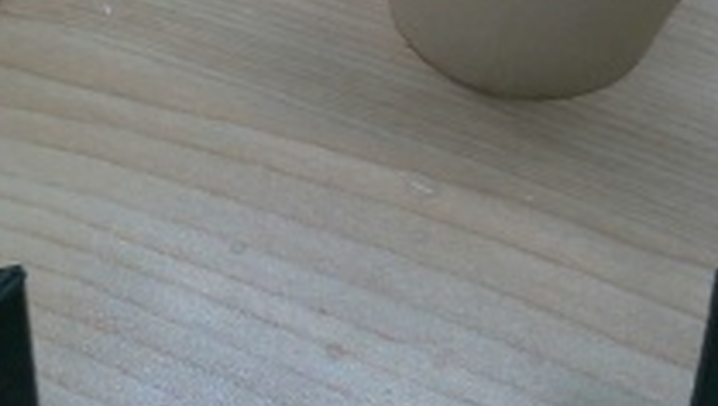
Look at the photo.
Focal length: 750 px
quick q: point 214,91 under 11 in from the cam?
yes
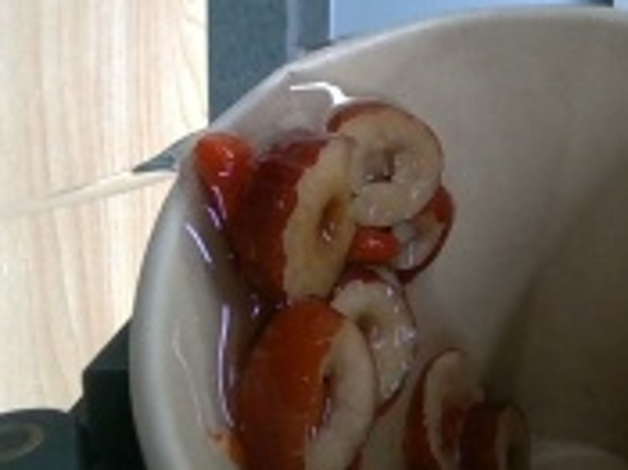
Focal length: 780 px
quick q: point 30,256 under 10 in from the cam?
no
